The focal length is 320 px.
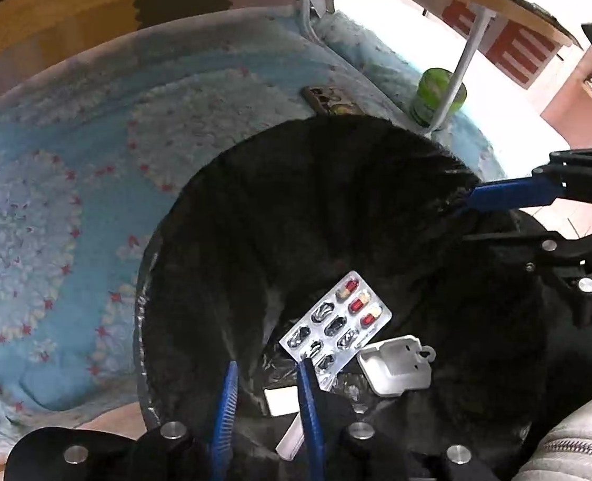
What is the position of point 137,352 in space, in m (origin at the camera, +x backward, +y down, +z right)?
(-0.104, 0.040, -0.059)

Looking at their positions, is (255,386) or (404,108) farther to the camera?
(404,108)

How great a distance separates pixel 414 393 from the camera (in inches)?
9.55

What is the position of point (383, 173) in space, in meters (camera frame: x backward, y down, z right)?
(-0.200, -0.044, 0.056)

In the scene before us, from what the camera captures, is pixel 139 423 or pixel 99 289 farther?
pixel 99 289

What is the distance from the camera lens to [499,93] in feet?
2.05

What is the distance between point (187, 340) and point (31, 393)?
0.797 feet

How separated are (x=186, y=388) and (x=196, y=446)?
5.8 centimetres

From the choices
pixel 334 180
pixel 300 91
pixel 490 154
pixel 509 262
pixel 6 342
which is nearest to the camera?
pixel 509 262

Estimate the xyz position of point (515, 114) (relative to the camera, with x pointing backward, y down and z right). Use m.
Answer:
(-0.602, -0.322, 0.528)

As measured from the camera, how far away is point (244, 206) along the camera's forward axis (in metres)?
0.17

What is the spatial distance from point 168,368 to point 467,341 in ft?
0.70

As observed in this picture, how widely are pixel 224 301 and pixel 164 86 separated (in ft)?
1.15

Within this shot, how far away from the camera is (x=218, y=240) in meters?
0.16

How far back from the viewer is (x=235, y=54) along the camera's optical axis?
17.25 inches

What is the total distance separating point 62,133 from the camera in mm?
323

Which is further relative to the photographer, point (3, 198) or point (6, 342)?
point (3, 198)

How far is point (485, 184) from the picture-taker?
169mm

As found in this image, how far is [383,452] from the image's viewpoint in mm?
61

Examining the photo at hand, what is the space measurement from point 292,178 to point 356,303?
0.14m

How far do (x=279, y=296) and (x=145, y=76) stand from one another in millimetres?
374

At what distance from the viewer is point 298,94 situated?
0.42 meters

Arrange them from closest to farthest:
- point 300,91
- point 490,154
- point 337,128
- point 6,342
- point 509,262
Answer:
point 509,262, point 337,128, point 6,342, point 300,91, point 490,154
